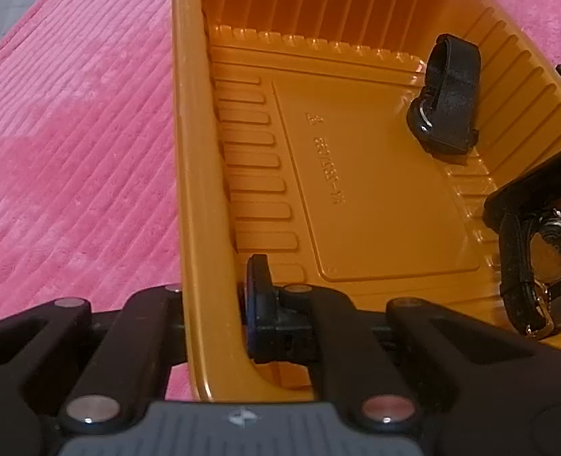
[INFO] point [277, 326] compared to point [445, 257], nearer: Point [277, 326].
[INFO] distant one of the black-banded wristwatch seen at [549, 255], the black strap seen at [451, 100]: The black strap.
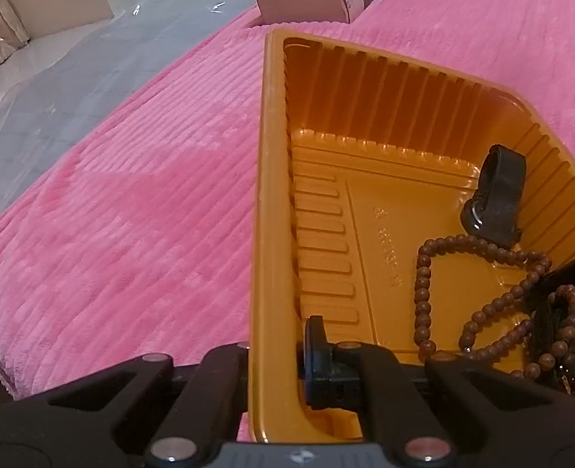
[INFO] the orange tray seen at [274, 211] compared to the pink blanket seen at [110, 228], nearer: The orange tray.
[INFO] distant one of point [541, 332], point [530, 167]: Point [530, 167].
